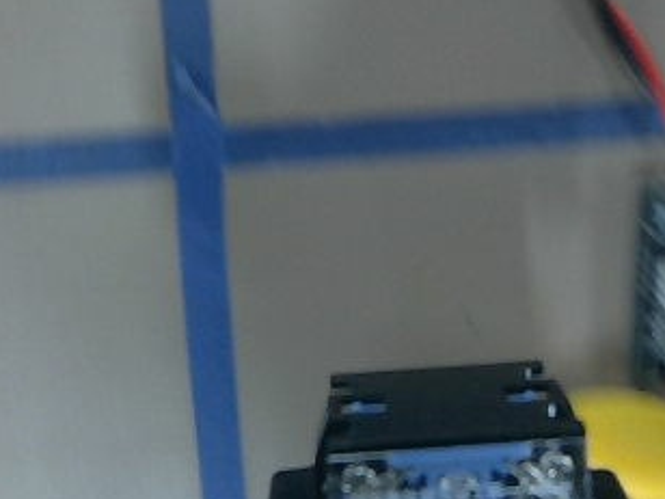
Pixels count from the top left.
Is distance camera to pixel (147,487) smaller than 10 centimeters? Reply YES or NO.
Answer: NO
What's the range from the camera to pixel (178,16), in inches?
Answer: Approximately 7.9 inches.
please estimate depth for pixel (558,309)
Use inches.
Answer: Estimated at 8.8 inches.
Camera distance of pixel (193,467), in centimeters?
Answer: Approximately 23.2 centimeters.
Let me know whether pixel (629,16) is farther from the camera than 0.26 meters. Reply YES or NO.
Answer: NO
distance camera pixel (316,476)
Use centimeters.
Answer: Maybe 14.4 centimeters.
